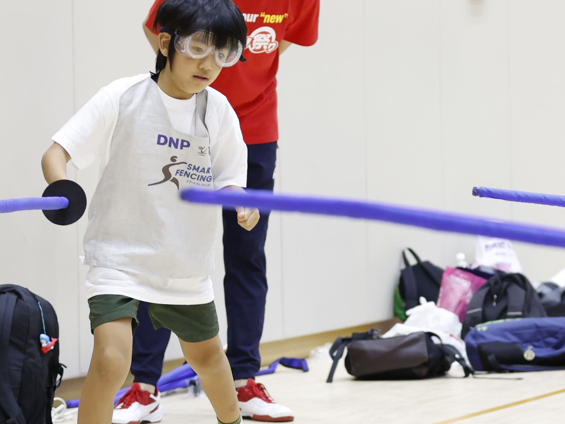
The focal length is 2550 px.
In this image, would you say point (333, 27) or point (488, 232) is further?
point (333, 27)

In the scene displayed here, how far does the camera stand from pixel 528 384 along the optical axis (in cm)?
988

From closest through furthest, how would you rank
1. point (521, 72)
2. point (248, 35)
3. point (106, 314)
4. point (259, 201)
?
point (259, 201)
point (106, 314)
point (248, 35)
point (521, 72)

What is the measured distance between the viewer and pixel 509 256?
1300 centimetres

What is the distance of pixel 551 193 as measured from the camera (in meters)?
13.9

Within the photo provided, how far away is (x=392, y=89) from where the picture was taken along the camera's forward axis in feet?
40.4

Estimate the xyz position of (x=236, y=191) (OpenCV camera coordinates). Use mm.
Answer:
(-71, -32, 3963)

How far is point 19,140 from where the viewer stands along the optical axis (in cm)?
917

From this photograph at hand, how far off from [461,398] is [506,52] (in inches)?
181

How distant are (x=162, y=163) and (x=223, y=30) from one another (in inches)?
16.1

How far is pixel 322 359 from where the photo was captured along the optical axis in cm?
1130

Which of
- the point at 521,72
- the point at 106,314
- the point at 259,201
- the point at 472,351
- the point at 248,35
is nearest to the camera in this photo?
the point at 259,201

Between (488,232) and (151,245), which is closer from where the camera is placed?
(488,232)

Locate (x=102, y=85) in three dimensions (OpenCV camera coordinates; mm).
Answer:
(-686, -481, 9739)

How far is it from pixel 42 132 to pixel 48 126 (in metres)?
0.04

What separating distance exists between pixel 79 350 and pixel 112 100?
3.38 m

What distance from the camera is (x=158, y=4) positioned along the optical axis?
8292 millimetres

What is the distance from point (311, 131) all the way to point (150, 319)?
3.16 metres

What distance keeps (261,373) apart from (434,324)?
1.10m

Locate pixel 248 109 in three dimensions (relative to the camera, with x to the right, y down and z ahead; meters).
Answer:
(-0.12, -0.35, 8.86)

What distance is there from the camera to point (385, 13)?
40.0 feet

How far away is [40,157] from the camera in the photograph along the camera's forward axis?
9.32m

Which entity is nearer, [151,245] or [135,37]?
[151,245]
